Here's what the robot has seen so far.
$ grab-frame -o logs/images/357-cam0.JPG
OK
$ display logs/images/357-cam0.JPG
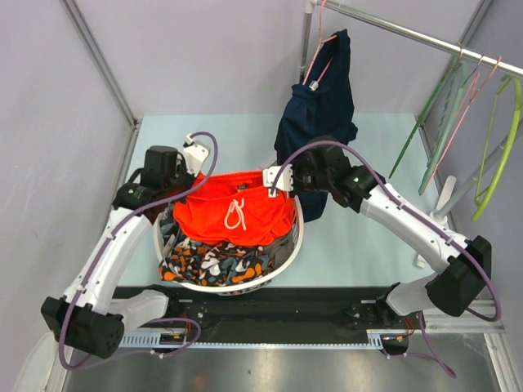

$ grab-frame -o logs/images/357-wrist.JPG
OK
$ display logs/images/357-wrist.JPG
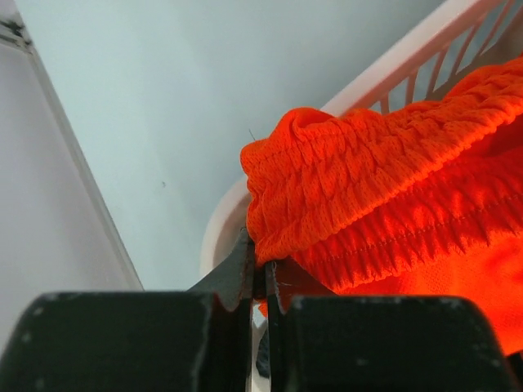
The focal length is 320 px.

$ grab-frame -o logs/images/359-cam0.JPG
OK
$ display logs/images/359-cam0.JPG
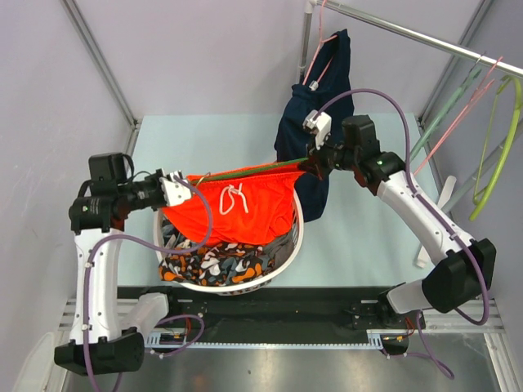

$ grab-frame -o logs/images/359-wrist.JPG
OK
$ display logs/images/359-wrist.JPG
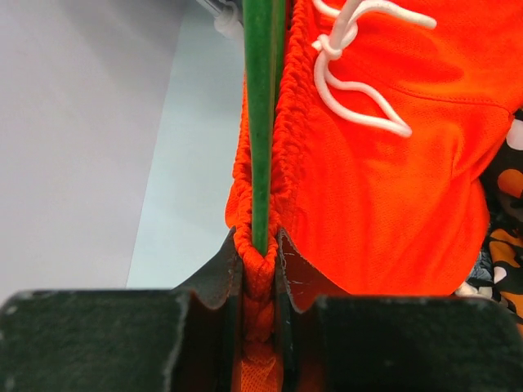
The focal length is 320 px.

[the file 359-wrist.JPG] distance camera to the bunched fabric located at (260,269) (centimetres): 10
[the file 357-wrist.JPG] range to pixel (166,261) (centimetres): 44
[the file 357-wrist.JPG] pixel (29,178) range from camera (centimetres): 43
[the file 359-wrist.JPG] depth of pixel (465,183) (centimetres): 23
